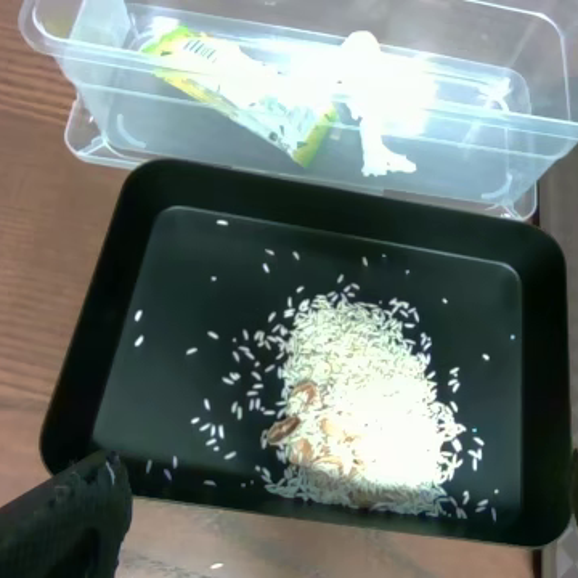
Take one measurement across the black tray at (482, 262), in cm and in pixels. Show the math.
Real size ≈ 27.2 cm
Edge pixels: (80, 316), (567, 394)
Size in pixels = √((567 - 80)² + (394 - 316)²) = 493 px
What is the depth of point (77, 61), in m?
0.269
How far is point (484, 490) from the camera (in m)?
0.303
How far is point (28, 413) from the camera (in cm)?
28.7
